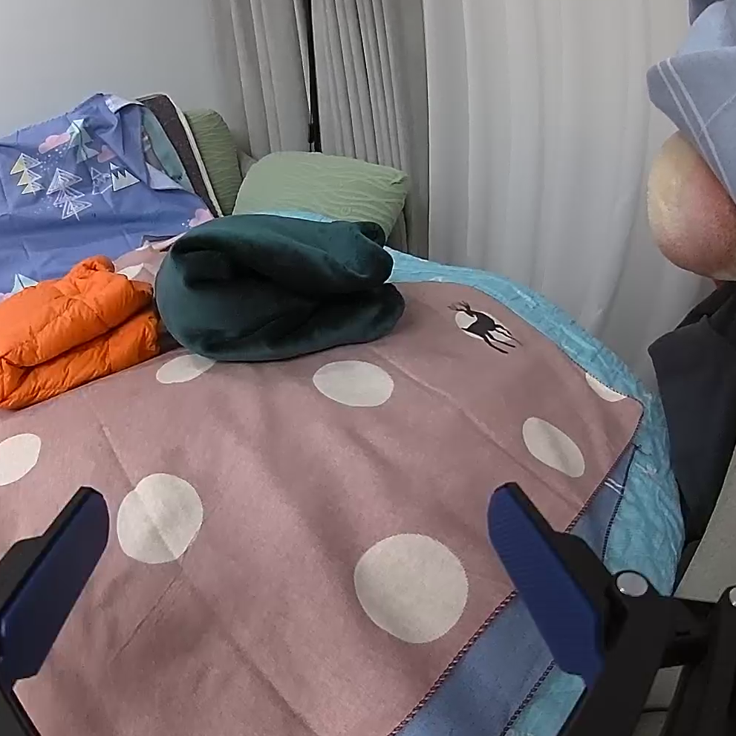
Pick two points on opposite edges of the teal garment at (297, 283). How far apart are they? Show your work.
Real span ≈ 22.0 cm
Opposite edges: (155, 296), (389, 276)
Span in pixels = √((389 - 155)² + (296 - 276)²) = 235 px
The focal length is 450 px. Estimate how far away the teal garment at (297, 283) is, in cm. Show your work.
Depth = focal length × real span / span in pixels = 450 × 22.0 / 235 = 42.1 cm
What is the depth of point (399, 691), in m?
0.178
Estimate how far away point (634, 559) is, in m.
0.238
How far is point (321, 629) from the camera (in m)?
0.214
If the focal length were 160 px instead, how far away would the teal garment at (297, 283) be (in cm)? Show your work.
Depth = focal length × real span / span in pixels = 160 × 22.0 / 235 = 15.0 cm
